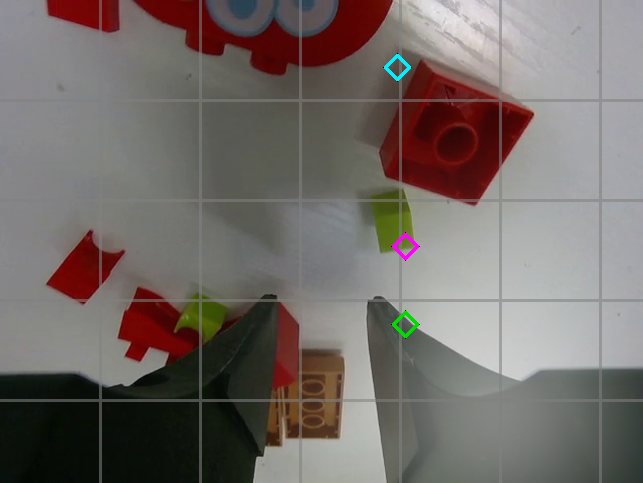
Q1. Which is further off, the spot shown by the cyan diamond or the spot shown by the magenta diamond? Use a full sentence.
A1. Looking at the spot shown by the cyan diamond and the spot shown by the magenta diamond, the one further back is the spot shown by the magenta diamond.

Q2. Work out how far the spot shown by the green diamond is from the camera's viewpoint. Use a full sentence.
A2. The camera is separated from the spot shown by the green diamond by 112 mm.

